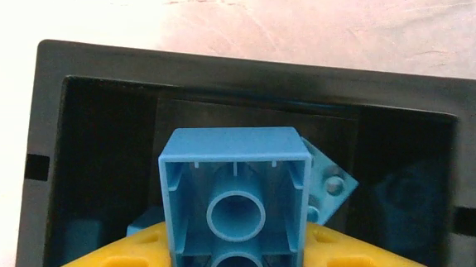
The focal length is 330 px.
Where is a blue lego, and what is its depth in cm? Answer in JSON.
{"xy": [234, 183], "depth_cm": 7.3}
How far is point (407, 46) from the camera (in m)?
0.154
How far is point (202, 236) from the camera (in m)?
0.082
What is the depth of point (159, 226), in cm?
8.6
